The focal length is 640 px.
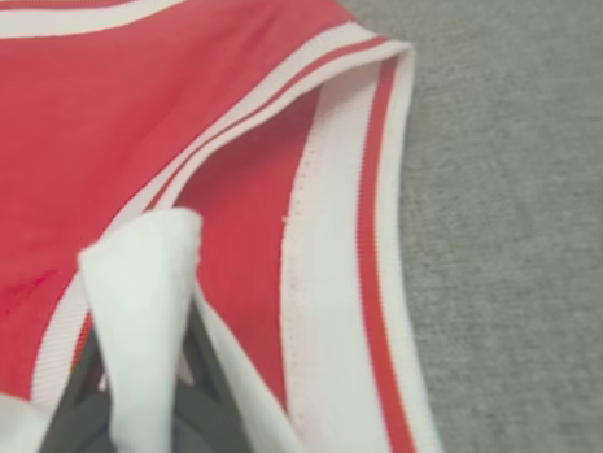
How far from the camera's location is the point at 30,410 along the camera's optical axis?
0.104 metres

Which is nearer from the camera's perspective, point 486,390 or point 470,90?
point 486,390

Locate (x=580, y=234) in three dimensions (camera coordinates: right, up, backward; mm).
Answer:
(47, -1, -126)

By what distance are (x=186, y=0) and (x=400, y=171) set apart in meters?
0.083

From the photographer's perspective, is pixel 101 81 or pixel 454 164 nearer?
pixel 454 164

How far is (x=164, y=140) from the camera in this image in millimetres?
146

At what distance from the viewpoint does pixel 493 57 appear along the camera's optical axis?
162mm

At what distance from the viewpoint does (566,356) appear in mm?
112

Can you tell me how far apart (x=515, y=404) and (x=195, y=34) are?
116 millimetres

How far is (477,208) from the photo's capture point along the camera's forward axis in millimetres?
134

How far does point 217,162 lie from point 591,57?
0.273 feet

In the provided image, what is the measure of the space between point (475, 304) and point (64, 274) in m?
0.078

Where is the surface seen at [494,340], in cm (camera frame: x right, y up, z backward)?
(3.0, -1.9, -11.5)

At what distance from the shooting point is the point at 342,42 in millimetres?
150

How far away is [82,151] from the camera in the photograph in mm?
149

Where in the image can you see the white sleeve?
(139, 299)

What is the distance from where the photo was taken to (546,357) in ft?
0.368

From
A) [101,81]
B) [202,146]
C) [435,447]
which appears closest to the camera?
[435,447]
